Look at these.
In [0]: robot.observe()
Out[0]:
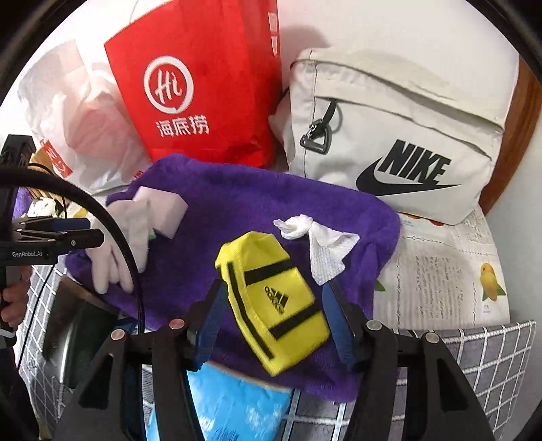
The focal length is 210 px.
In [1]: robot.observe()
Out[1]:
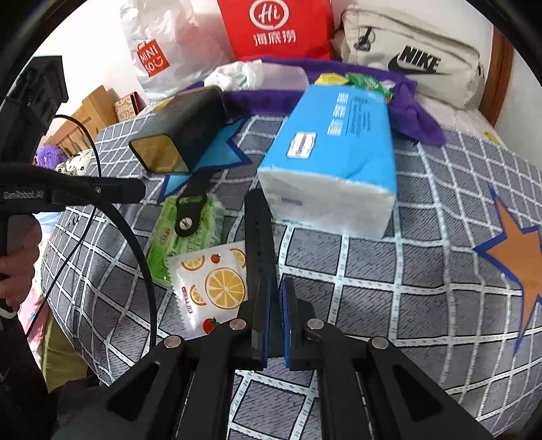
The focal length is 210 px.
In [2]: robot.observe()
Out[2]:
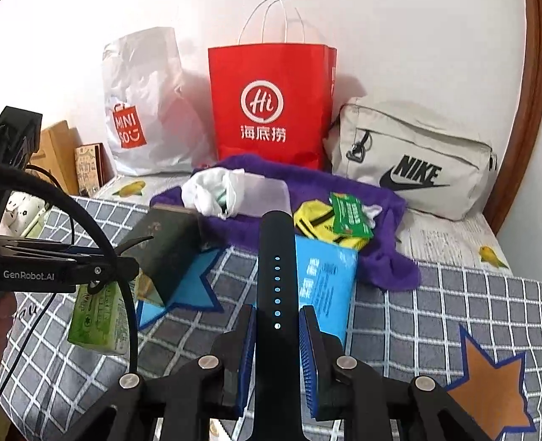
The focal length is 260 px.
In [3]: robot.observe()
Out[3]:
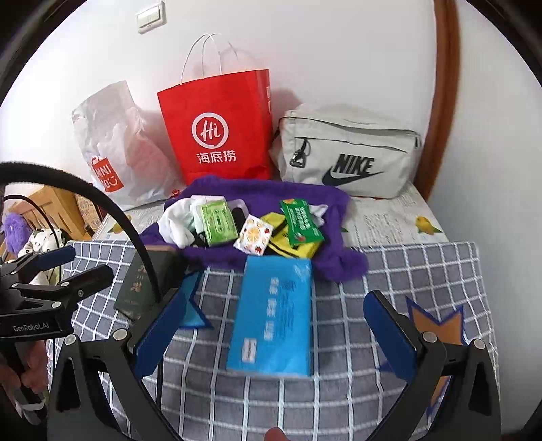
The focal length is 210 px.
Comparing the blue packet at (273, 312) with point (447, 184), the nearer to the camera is the blue packet at (273, 312).
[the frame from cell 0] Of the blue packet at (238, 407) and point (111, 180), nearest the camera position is the blue packet at (238, 407).
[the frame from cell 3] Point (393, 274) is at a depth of 30.4 cm.
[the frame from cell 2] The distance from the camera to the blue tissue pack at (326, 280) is 24.3 cm.
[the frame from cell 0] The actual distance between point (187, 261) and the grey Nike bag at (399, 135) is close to 27.5 cm.
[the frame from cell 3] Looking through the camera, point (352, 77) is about 40.9 cm away.
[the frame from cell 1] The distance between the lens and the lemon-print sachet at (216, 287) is 13.0 cm.
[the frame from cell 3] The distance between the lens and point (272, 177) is 49.7 cm.
